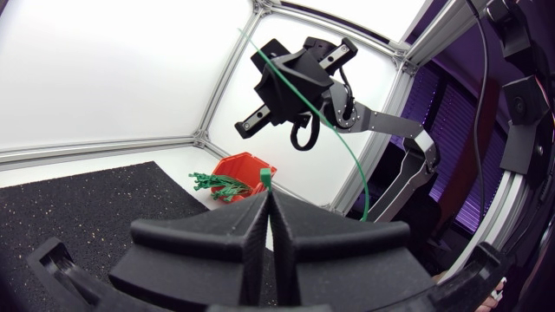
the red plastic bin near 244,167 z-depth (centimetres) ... 75
